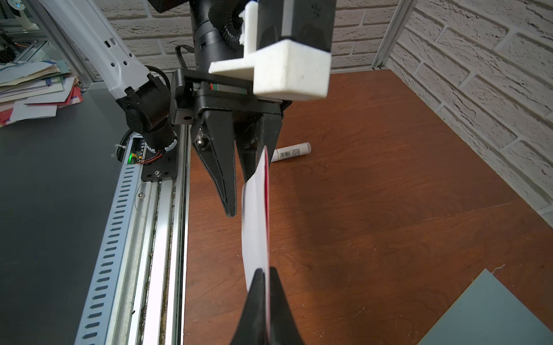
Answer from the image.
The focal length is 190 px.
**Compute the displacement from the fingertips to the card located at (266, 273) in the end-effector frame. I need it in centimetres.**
About 0.2 centimetres to the right, 1.2 centimetres up and 0.6 centimetres back.

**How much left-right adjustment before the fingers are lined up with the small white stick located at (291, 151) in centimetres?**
It's 6.6 centimetres to the right.

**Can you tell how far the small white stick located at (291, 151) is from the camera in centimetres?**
44.3 centimetres from the camera.

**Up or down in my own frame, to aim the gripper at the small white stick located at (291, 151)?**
For pointing at the small white stick located at (291, 151), the required vertical shift in the end effector's frame is down.

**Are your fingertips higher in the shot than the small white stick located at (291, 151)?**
No.

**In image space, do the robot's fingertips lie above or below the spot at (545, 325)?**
In the 2D image, the robot's fingertips are above the spot at (545, 325).

